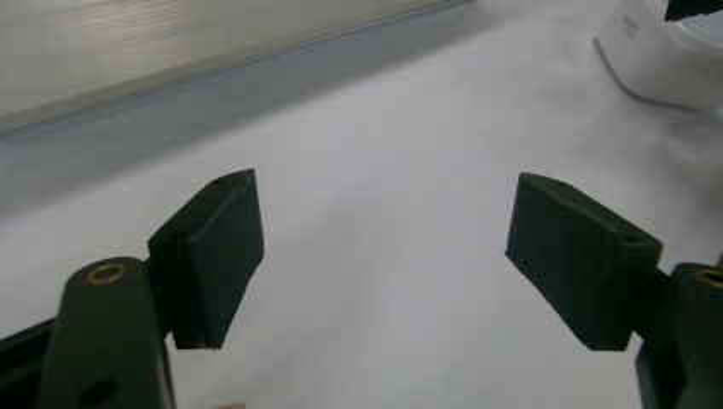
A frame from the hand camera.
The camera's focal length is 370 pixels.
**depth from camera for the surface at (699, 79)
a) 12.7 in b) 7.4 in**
a

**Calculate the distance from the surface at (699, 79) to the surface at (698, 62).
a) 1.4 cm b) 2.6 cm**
b

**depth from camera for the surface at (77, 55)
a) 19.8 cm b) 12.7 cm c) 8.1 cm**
a

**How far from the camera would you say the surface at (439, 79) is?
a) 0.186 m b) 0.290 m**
b

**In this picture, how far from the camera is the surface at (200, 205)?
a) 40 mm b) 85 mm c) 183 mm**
b

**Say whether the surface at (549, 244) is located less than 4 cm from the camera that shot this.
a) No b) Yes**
a

